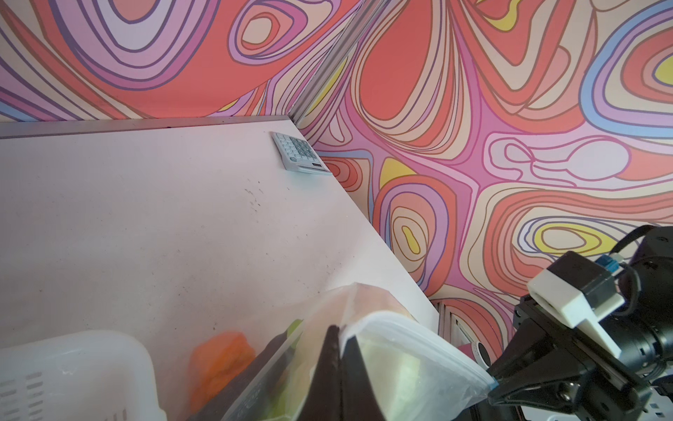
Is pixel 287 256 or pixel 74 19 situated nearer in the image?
pixel 74 19

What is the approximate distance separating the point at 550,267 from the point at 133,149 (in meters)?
0.53

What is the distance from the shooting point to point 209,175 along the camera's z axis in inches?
16.44

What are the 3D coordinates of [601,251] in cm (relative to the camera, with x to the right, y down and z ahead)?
(60.7, 9.6, 54.1)

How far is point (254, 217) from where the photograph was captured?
43.4cm

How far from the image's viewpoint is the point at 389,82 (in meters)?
0.63

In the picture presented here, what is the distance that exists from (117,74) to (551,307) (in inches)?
22.72

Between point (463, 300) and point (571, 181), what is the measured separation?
1.316ft

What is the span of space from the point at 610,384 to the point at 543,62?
547 mm

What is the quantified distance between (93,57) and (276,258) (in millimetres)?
354

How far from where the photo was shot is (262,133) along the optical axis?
0.58 metres

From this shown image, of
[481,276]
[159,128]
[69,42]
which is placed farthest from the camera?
[481,276]

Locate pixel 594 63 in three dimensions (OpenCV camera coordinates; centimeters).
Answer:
(49.8, -26.1, 45.6)

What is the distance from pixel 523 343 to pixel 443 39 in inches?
23.21

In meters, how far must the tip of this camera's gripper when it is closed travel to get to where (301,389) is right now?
0.07

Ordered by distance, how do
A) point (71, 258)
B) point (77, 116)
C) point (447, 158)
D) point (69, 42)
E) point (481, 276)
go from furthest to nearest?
point (481, 276), point (447, 158), point (77, 116), point (69, 42), point (71, 258)

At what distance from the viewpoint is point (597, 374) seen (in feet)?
0.67

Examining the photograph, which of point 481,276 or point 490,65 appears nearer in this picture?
point 490,65

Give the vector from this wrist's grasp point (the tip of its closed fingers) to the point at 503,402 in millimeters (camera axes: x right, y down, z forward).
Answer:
(158, 123, 129)

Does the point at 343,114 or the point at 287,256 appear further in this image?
the point at 343,114

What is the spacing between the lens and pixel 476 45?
0.53m

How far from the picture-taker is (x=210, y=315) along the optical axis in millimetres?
305

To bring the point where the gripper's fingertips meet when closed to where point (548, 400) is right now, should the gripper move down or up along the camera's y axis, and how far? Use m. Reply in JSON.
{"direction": "down", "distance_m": 0.121}

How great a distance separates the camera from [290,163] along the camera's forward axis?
0.56m

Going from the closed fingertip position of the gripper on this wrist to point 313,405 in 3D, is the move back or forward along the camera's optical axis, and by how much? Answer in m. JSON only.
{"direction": "back", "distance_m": 0.035}

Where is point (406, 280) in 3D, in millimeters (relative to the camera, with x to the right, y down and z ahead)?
(194, 197, 674)

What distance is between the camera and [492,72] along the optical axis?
1.732 ft
